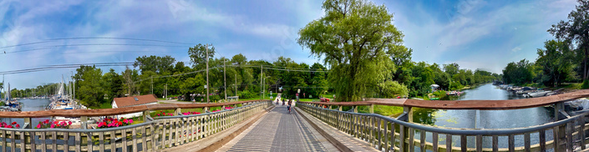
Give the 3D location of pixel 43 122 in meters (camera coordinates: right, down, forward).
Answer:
(-3.98, 0.74, 4.26)

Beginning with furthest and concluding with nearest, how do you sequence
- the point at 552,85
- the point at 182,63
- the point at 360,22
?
1. the point at 182,63
2. the point at 552,85
3. the point at 360,22

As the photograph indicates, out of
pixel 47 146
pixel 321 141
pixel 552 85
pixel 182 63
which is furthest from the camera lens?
pixel 182 63

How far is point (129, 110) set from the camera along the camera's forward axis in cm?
439

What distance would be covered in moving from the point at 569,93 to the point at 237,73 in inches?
2364

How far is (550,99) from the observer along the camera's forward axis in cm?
289

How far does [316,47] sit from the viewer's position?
838 inches

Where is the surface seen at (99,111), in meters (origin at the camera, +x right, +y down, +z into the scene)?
(-2.95, 0.54, 4.02)

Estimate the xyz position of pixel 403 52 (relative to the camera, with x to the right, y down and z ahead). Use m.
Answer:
(8.59, -1.86, 19.85)

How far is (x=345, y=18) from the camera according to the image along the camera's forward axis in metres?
19.6

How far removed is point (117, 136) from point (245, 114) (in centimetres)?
899

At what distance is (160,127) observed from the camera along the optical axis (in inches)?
191

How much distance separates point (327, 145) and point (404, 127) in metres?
2.74

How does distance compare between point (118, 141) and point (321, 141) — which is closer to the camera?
point (118, 141)

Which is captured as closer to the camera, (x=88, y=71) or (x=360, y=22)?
(x=360, y=22)

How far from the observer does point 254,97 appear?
199ft

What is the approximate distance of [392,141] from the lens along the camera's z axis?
3628mm

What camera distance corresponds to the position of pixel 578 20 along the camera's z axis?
38.7 meters

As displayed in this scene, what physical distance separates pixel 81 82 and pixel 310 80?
53.7 m

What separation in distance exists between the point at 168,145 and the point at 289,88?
60.6 meters

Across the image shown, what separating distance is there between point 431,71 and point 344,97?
4959cm

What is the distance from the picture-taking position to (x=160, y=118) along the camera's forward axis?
4948mm

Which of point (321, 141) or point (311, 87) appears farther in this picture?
point (311, 87)
